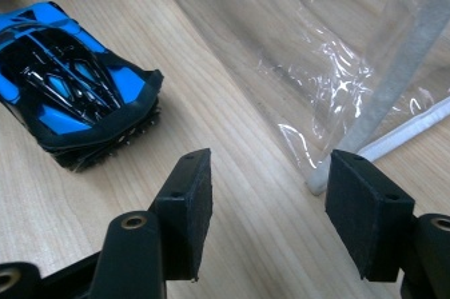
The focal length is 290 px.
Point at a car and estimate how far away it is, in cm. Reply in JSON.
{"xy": [78, 94], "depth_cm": 14.7}
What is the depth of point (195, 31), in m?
0.23
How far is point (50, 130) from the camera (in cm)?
13.6
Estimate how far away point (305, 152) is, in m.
0.18
